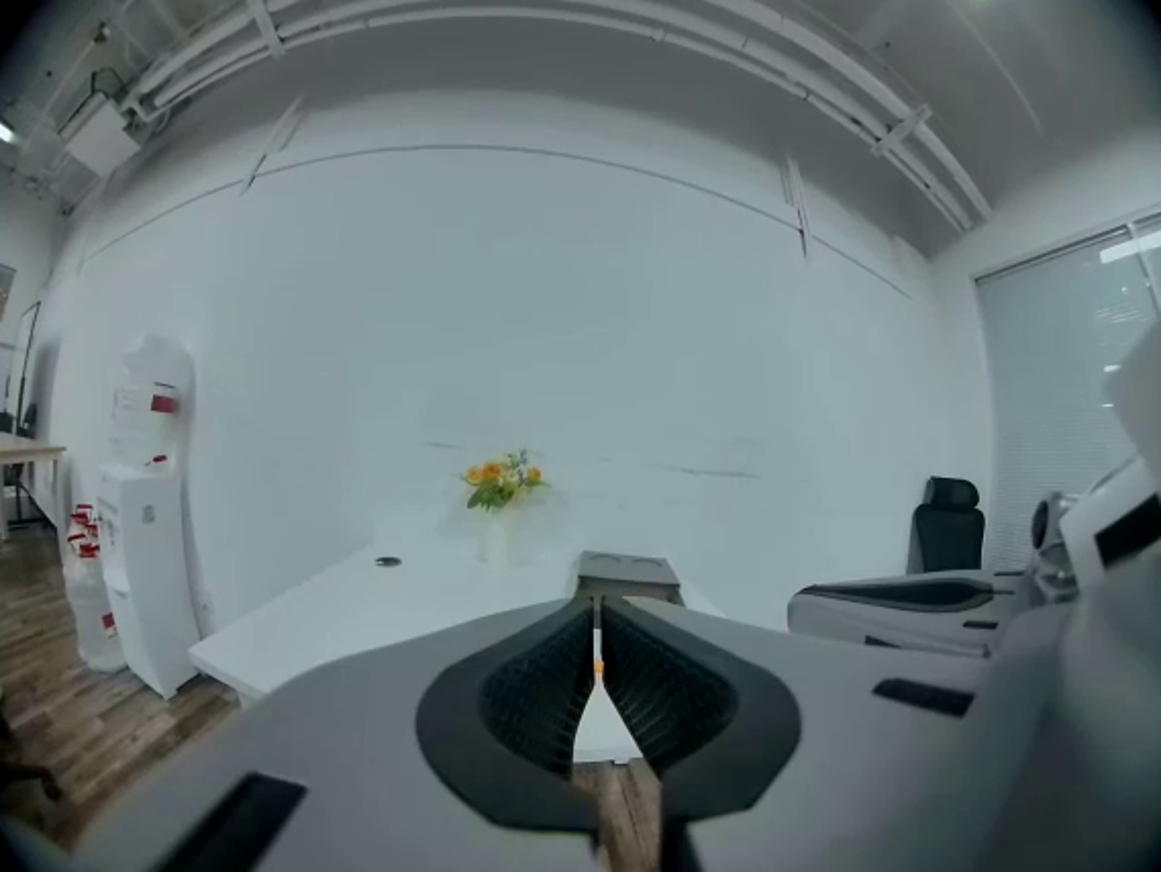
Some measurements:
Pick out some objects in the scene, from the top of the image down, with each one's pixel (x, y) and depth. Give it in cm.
- orange flower bouquet: [494, 482]; 66.4 cm
- white vase: [496, 552]; 74.5 cm

